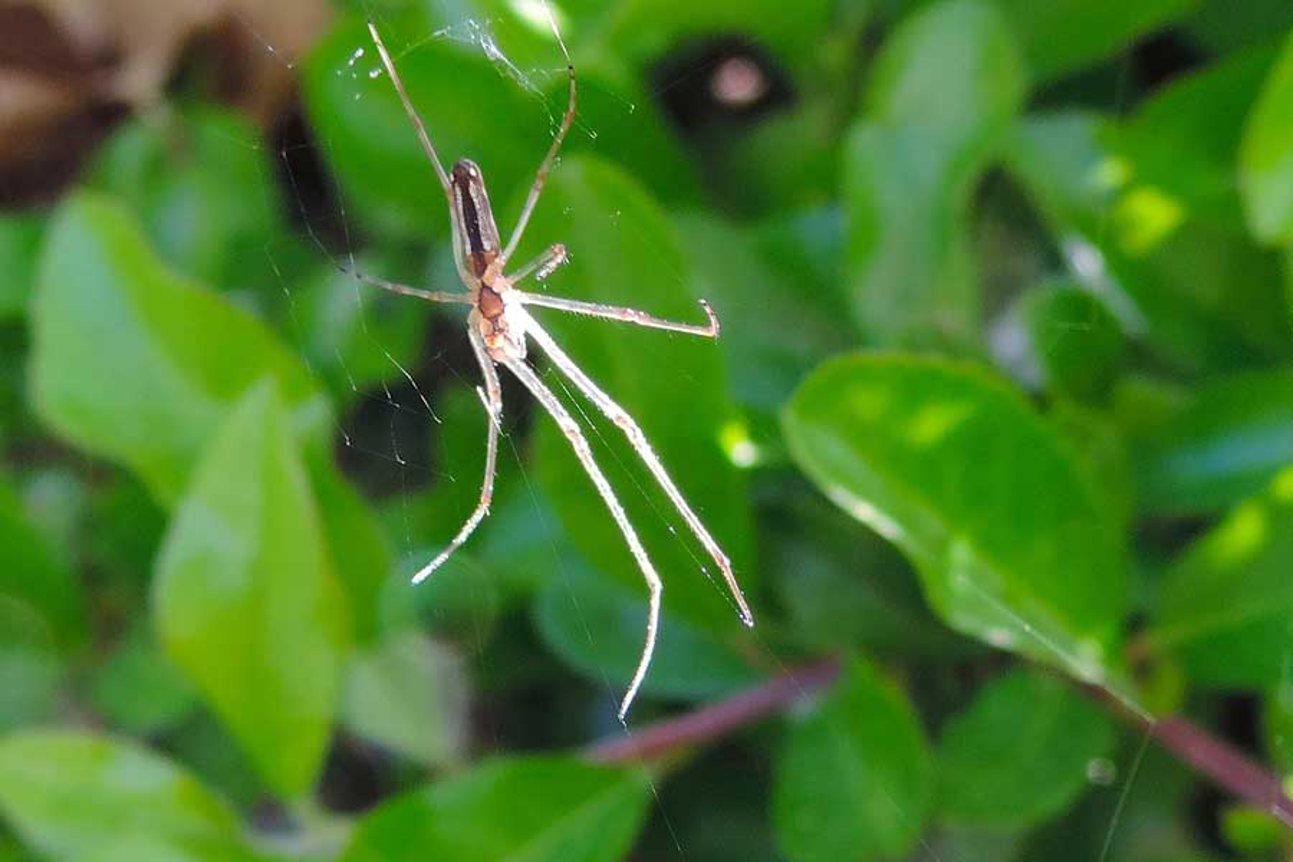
(1) How long is the long-legged spider @ (510,334)?
Solution: 0.042 m.
(2) Give me the range from the camera to the long-legged spider @ (510,334).
Solution: 0.133 m.
